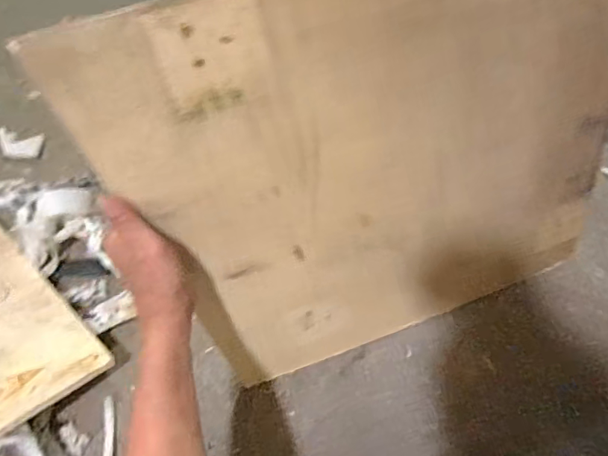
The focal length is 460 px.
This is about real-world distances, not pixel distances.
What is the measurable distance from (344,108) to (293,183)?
8.4cm

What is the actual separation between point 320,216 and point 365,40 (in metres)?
0.181

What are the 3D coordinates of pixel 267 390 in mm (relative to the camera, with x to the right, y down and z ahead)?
(-45, 217, 637)

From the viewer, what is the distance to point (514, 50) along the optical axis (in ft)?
1.298

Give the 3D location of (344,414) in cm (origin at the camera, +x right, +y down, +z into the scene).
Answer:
(5.7, 24.5, 61.5)

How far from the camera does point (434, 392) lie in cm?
61.5

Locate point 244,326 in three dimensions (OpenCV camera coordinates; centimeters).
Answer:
(-6.5, 11.3, 55.4)

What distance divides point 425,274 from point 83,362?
447mm

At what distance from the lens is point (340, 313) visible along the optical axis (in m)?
0.584

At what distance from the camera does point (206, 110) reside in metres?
0.372

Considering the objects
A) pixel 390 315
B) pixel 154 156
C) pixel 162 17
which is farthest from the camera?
pixel 390 315

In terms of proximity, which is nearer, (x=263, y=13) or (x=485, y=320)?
(x=263, y=13)

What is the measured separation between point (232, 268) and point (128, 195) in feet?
0.438

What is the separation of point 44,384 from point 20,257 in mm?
224

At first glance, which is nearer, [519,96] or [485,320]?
[519,96]

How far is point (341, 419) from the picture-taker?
2.013 feet

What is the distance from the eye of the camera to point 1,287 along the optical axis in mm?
695

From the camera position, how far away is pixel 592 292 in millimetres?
628

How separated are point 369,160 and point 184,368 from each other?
0.247m

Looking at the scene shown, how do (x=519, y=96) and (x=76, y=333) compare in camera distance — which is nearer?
(x=519, y=96)

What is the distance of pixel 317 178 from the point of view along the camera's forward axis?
0.439 metres

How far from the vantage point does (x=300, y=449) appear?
23.83 inches

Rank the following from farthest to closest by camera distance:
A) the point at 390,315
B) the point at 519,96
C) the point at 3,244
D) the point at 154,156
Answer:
the point at 3,244 → the point at 390,315 → the point at 519,96 → the point at 154,156
